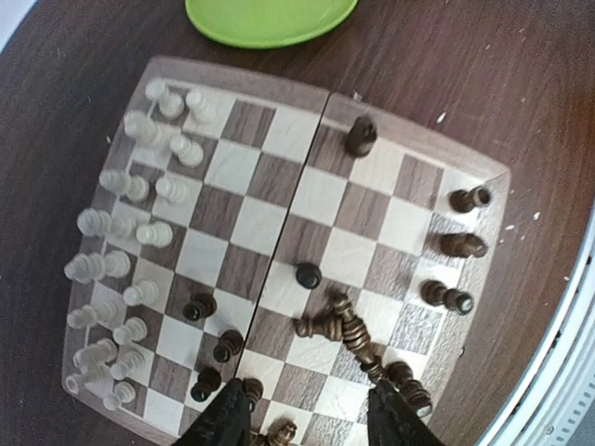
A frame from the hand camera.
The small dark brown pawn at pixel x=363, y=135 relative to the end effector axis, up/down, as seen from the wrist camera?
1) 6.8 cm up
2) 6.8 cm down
1)
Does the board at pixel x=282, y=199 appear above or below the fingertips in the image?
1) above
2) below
1)
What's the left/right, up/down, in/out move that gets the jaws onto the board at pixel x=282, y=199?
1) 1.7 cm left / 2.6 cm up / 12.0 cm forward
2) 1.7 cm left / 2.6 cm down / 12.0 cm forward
1)
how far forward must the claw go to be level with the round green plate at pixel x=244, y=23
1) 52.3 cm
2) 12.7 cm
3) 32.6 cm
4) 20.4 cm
4)
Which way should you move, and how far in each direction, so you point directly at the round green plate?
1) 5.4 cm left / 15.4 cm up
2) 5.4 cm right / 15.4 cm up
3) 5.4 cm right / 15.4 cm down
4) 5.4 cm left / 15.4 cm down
1)
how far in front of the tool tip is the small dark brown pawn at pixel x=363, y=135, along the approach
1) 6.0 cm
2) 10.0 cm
2)
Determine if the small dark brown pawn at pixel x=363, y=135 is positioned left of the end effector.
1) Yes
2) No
2)
